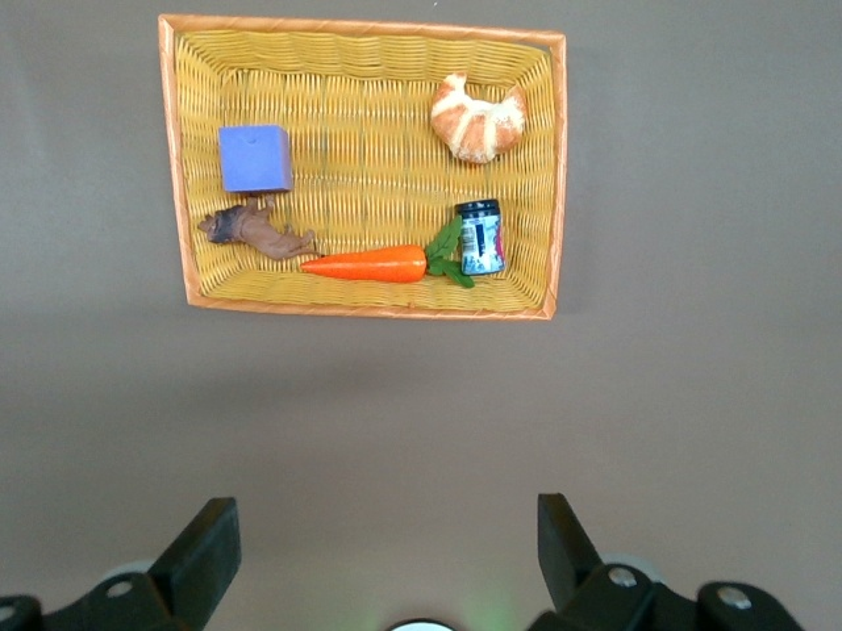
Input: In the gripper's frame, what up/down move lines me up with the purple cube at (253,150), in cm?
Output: up by 19 cm
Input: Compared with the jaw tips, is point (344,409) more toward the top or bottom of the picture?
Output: top
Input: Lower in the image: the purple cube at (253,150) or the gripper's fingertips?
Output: the gripper's fingertips
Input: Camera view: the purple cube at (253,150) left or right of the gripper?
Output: left
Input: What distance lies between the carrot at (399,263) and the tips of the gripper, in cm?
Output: 41 cm
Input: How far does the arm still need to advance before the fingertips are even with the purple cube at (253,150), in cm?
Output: 37 cm
